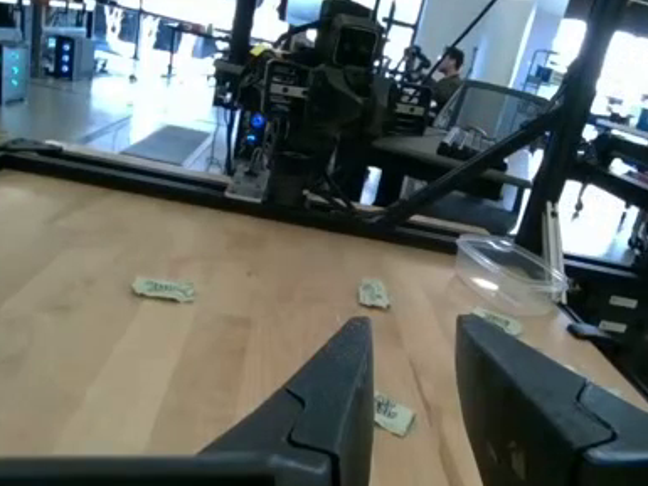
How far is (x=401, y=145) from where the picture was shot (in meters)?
1.186

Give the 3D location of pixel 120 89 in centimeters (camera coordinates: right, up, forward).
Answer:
(-199.7, 151.5, 549.0)

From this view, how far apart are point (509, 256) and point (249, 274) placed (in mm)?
383

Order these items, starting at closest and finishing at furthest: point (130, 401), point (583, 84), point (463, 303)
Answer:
point (130, 401)
point (463, 303)
point (583, 84)

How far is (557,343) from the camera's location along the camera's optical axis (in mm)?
583

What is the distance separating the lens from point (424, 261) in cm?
73.8

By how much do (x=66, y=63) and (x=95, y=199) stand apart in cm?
520.8

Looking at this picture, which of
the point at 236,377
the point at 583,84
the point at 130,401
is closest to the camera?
the point at 130,401

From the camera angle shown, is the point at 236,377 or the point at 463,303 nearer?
the point at 236,377

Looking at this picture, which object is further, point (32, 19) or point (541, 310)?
point (32, 19)

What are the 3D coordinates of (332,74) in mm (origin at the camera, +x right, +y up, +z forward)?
(10, 176, 569)

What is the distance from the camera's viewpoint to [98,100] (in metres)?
5.243

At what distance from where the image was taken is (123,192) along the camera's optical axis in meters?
0.740

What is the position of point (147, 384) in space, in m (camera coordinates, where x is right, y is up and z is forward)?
(-0.121, -0.098, 0.387)

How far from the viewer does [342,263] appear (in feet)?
2.195

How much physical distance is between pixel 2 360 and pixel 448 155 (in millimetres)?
978

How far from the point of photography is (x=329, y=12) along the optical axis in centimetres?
62.1

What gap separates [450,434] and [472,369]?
0.337 metres

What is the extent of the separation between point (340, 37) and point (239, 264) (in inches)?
10.55

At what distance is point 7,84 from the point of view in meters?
4.646

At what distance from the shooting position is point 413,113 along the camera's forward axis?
65.6 cm

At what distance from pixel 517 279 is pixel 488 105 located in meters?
2.161
